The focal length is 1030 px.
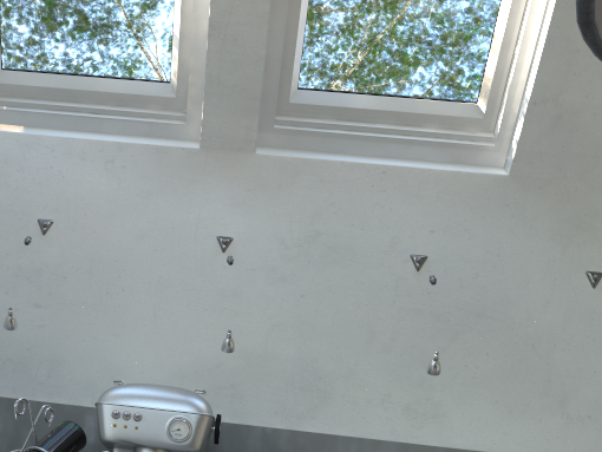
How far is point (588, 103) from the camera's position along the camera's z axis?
335 cm

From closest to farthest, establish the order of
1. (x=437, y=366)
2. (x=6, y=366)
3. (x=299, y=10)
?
(x=437, y=366) → (x=6, y=366) → (x=299, y=10)

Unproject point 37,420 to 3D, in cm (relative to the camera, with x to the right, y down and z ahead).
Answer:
(-75, 55, 284)

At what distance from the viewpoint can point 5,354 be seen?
314 cm

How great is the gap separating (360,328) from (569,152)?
33.3 inches

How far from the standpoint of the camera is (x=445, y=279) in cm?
334

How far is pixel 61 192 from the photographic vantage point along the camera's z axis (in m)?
3.31

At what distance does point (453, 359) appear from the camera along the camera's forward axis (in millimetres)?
3264

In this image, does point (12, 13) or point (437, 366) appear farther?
point (12, 13)

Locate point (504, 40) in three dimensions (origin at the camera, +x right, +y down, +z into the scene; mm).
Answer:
(612, -554, 3397)

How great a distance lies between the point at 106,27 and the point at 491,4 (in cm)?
119

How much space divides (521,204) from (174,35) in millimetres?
1213

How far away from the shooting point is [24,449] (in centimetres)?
278

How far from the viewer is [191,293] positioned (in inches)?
128

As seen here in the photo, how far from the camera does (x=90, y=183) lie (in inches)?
131

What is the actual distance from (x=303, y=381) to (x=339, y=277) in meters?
0.35

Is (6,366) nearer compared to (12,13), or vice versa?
(6,366)

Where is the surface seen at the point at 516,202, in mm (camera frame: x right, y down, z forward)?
(665, -65, 3438)

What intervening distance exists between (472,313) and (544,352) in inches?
9.4

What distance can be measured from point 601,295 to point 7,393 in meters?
1.86

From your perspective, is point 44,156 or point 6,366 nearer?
point 6,366

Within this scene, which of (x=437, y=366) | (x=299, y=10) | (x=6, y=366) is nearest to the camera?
(x=437, y=366)

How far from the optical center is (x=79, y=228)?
328 centimetres
